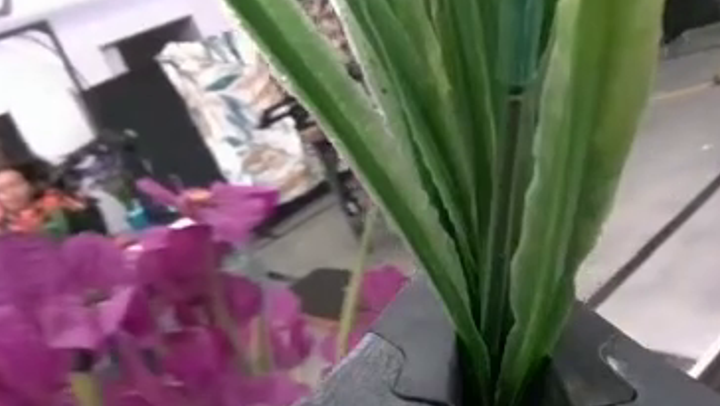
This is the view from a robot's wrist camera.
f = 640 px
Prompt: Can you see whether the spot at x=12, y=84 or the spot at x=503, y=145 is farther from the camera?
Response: spot at x=12, y=84

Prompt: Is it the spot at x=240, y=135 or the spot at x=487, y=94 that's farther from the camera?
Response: spot at x=240, y=135

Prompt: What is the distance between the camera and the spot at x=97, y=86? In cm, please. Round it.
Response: 442

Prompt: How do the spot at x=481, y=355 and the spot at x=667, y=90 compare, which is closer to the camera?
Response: spot at x=481, y=355

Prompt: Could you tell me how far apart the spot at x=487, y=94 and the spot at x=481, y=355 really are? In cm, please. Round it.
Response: 3

